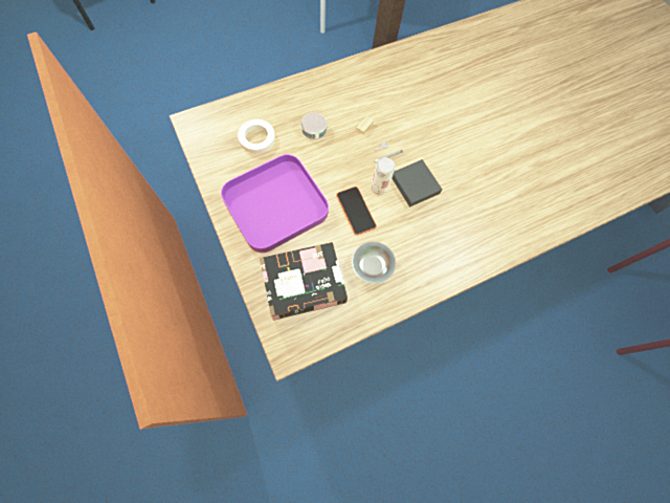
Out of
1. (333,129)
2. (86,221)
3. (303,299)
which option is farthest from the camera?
(333,129)

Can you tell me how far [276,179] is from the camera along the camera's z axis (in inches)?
50.13

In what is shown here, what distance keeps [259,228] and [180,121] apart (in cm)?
47.7

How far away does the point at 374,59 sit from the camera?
1.474 m

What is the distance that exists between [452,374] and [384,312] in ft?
2.494

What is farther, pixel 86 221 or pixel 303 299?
pixel 303 299

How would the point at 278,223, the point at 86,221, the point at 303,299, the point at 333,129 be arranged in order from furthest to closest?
1. the point at 333,129
2. the point at 278,223
3. the point at 303,299
4. the point at 86,221

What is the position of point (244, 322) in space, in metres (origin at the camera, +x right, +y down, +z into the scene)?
(-0.390, 0.304, 1.754)

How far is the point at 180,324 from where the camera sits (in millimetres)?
1156

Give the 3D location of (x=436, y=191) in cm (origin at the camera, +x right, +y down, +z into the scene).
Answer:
(31.1, -18.5, 125.3)

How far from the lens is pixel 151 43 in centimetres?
229.1

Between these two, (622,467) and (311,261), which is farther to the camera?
(622,467)

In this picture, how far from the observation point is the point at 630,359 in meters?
1.771

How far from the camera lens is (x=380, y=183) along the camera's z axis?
1205 mm

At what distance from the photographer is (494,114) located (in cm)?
140.7

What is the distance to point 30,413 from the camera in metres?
1.589

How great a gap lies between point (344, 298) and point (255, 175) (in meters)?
0.492

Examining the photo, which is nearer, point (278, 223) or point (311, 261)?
point (311, 261)

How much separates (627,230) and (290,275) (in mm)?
1807

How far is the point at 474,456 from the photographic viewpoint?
1606mm

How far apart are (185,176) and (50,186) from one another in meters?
0.631

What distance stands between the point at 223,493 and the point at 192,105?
1820 mm

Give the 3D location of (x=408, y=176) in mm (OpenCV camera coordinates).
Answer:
(230, -233, 1267)
